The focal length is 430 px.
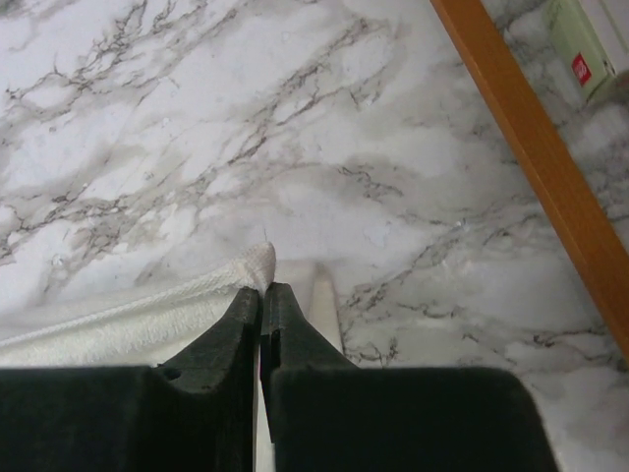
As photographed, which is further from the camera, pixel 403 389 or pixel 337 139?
pixel 337 139

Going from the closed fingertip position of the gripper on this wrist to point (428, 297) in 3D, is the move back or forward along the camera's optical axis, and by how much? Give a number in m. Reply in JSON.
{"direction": "forward", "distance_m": 0.088}

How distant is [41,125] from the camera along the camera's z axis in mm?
331

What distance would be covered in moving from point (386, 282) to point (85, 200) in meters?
0.227

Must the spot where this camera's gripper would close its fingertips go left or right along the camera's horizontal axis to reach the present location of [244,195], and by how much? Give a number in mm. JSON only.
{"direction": "left", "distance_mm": 29}

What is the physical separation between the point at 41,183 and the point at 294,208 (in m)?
0.212

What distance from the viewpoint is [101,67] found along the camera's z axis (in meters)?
0.324

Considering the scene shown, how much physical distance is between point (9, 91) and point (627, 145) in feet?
1.457

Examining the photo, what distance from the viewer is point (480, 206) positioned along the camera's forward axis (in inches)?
9.35

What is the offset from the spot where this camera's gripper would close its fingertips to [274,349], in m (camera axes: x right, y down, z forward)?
(0.008, 0.005, -0.058)

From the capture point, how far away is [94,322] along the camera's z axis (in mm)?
286

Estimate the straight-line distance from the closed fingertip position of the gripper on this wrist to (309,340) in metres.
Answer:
0.059

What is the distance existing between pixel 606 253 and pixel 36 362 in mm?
357

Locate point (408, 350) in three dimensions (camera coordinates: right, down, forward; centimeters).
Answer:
(5.1, 6.2, 23.5)

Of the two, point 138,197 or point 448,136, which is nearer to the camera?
point 448,136

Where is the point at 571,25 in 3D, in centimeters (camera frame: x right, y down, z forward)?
(11.8, -9.7, 20.3)

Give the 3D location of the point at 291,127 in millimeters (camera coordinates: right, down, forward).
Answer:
(-15, -70, 274)

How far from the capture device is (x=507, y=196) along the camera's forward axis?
0.235m

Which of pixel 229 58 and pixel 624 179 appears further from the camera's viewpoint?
pixel 229 58

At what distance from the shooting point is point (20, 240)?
0.318m

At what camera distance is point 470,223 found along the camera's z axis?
237 mm

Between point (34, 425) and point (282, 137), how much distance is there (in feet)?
0.842

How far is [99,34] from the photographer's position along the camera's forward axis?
0.330m

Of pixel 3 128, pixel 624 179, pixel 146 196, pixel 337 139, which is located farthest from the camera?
pixel 3 128

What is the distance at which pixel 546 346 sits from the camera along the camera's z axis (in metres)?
0.219

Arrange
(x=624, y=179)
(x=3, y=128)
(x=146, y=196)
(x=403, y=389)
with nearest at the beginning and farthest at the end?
(x=403, y=389)
(x=624, y=179)
(x=146, y=196)
(x=3, y=128)
